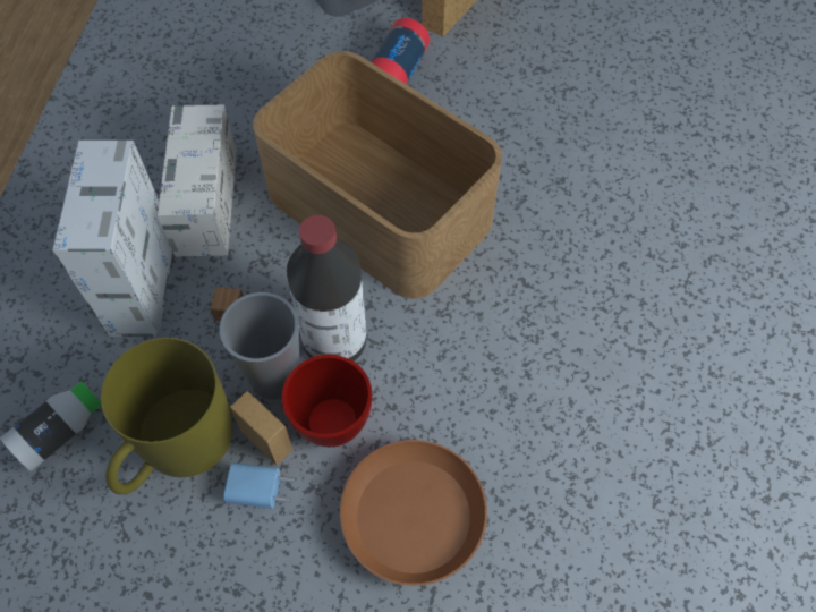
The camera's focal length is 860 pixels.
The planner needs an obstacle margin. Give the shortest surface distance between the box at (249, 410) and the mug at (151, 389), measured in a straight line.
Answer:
approx. 0.4 cm
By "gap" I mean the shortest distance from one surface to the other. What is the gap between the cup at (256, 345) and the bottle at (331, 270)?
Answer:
approx. 0.4 cm
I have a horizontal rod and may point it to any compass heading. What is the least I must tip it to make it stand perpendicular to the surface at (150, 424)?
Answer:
approx. 89°
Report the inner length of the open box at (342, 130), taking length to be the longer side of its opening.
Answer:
approx. 22.2 cm
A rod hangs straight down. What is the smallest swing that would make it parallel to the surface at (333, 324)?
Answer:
approx. 0°
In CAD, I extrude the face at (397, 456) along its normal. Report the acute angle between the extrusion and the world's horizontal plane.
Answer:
approx. 38°
